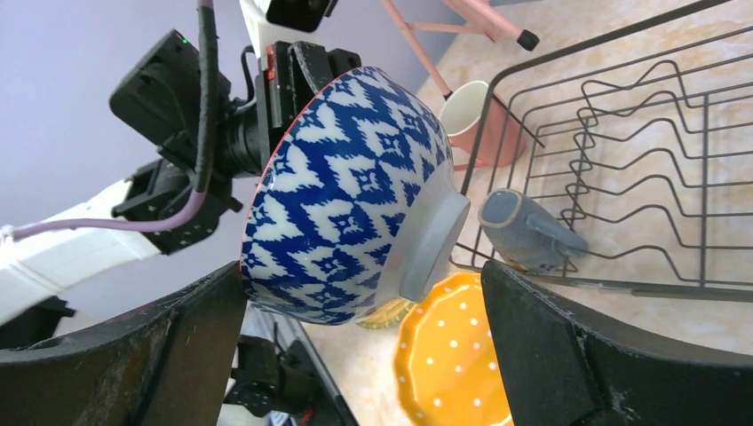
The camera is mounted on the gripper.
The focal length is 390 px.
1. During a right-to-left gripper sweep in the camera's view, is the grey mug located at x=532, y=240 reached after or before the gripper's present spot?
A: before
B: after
A
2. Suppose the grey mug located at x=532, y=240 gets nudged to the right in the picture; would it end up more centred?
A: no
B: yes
A
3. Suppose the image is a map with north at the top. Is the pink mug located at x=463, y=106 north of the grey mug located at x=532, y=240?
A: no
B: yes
B
